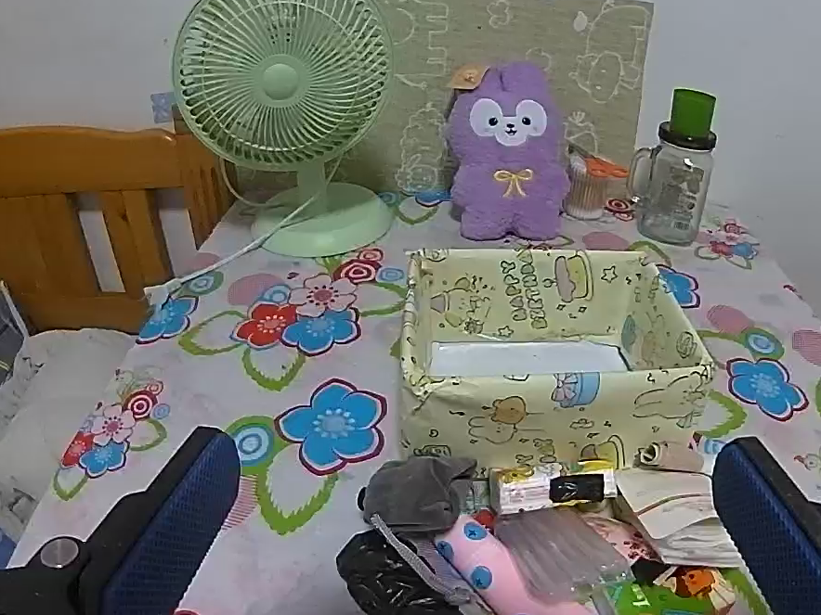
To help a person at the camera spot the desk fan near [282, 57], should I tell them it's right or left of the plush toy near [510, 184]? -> left
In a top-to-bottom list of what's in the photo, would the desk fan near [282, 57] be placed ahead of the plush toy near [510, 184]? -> yes
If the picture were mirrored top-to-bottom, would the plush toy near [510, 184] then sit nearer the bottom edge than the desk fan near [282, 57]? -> no
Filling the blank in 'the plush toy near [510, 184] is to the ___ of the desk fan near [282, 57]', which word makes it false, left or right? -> left
